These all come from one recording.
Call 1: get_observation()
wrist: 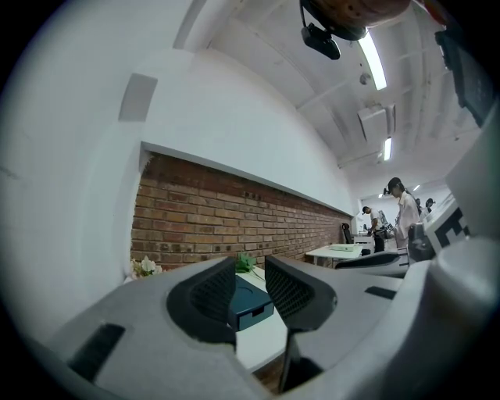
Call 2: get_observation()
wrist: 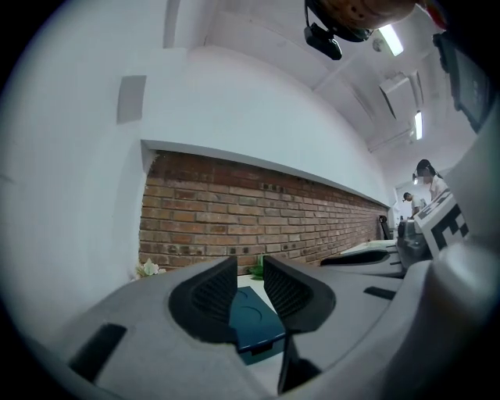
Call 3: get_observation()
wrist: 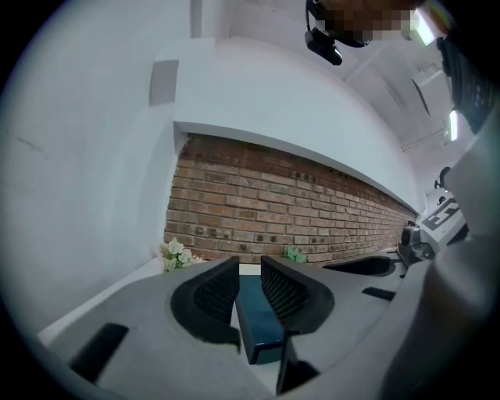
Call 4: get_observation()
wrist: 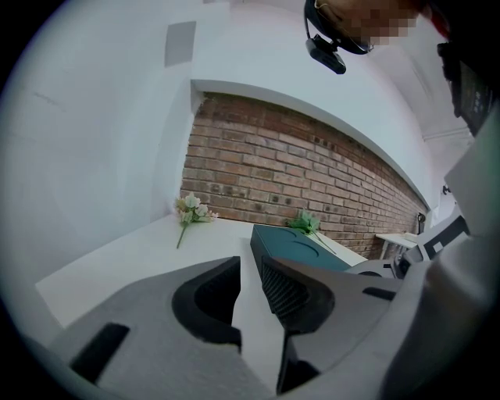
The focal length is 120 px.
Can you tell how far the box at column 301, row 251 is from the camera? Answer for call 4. Looks like 21.9 centimetres.
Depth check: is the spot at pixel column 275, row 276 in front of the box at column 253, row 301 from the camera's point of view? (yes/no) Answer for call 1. yes
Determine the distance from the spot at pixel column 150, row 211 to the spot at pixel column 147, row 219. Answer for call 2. 4.8 centimetres
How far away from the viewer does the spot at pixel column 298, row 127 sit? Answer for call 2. Close to 88.2 centimetres.
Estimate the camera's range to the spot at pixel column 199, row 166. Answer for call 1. The depth is 74.9 centimetres.
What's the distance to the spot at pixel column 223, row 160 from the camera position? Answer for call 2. About 72.0 centimetres from the camera.
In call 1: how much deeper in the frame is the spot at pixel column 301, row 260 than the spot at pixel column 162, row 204 It's 65.2 centimetres deeper.
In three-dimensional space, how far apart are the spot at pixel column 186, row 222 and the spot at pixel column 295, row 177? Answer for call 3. Around 68.2 centimetres, point to point.
